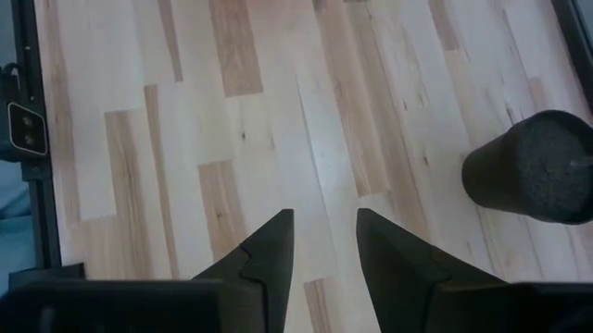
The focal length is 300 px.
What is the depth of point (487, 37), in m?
0.447
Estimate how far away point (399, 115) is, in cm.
39.5
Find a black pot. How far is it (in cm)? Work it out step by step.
Location: (523, 180)
Edges: (527, 118), (527, 215)
Span in pixels = 215 - 118 = 97 px
True span ≈ 10.2 cm
Distance from the camera = focal length · true span / span in pixels = 300 · 10.2 / 97 = 31.5 cm
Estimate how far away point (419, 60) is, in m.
0.416
